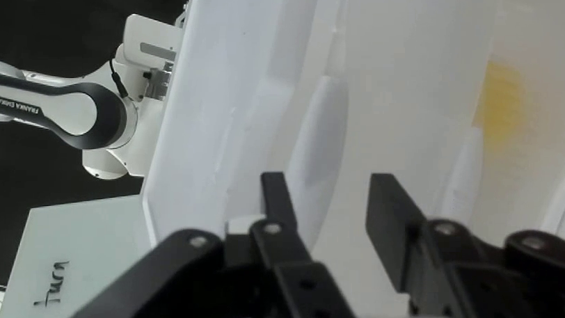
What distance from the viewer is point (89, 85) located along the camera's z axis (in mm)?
761

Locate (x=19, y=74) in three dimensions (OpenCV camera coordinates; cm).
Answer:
(-44.5, -14.3, 83.0)

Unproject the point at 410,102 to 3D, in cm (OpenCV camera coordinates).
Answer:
(5.7, -2.6, 23.6)

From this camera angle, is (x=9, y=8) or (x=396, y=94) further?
(x=9, y=8)

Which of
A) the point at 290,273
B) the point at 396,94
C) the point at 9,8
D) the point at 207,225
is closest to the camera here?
the point at 290,273

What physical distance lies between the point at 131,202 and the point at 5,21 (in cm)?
164.1

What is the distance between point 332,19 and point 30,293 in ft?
1.98

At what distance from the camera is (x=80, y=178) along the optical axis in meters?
1.98

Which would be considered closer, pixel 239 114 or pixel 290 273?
pixel 290 273

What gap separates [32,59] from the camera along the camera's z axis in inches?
77.25

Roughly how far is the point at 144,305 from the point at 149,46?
77.4 centimetres

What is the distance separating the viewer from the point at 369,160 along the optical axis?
9.26 inches

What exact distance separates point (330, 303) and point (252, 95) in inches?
5.48

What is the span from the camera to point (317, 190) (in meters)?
0.21

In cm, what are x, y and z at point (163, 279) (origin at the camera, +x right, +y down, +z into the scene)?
(-2.5, 2.5, 10.4)

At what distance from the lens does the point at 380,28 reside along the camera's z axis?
0.747 feet

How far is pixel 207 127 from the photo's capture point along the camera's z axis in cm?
33.5

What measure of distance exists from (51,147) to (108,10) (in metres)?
0.61

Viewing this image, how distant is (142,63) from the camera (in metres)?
0.83

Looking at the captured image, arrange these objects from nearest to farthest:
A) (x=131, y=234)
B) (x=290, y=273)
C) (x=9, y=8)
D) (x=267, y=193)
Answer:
(x=290, y=273), (x=267, y=193), (x=131, y=234), (x=9, y=8)

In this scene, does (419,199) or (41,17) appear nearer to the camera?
(419,199)

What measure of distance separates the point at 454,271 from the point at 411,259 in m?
0.03

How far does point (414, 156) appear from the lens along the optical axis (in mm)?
242
